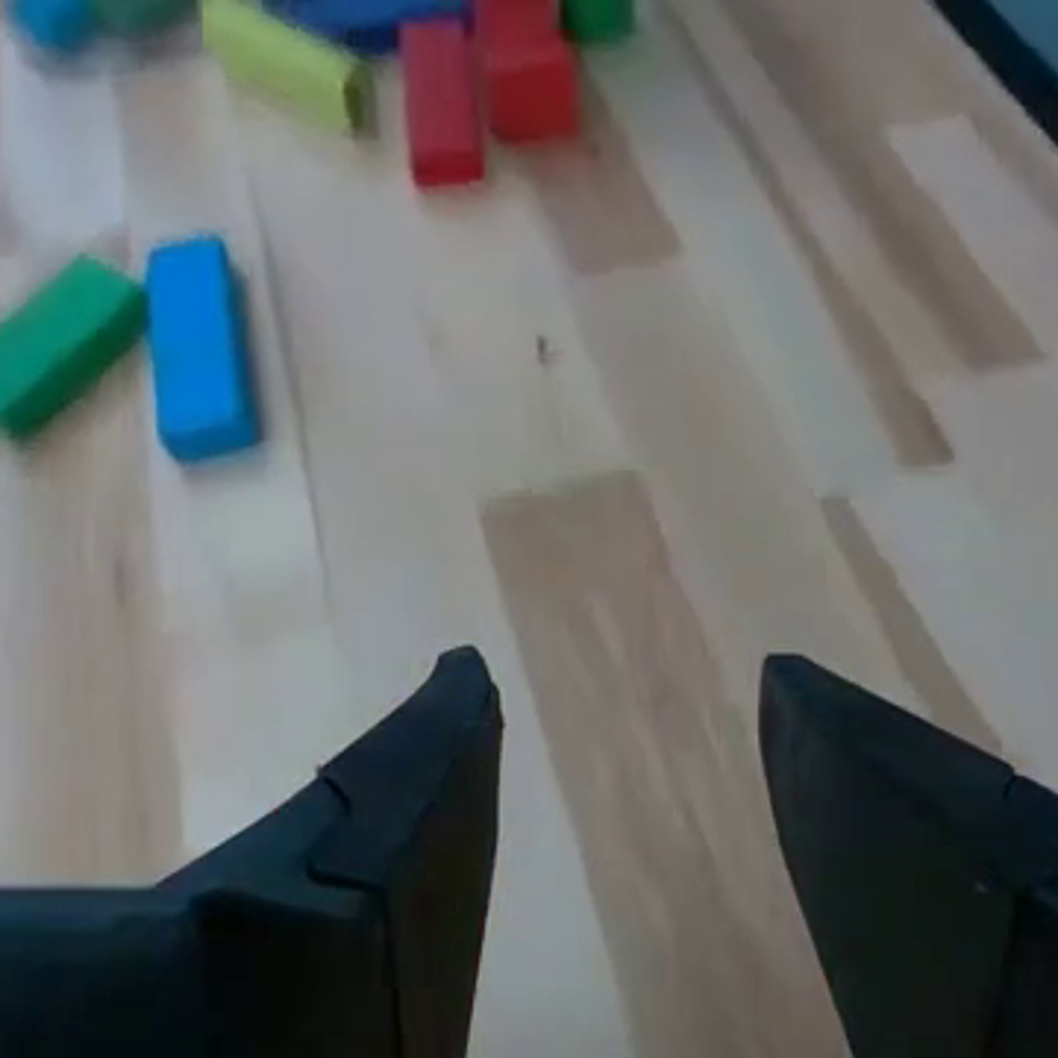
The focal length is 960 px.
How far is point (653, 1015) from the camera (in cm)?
19.9
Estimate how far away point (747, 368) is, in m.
0.284
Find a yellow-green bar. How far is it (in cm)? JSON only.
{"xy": [286, 63], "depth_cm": 33.5}
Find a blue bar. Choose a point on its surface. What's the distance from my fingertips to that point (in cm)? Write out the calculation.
Where the fingertips would meet: at (629, 705), depth ≈ 11.0 cm
Blue bar: at (201, 395), depth ≈ 26.8 cm
Forward = object depth - fingertip depth = 26.8 - 11.0 = 15.8 cm
Right of the fingertips ≈ -10.6 cm
Down from the fingertips ≈ -6.0 cm
Total distance = sqrt(forward^2 + right^2 + down^2) = sqrt(15.8^2 + (-10.6)^2 + (-6.0)^2) = 19.9 cm
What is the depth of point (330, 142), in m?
0.343
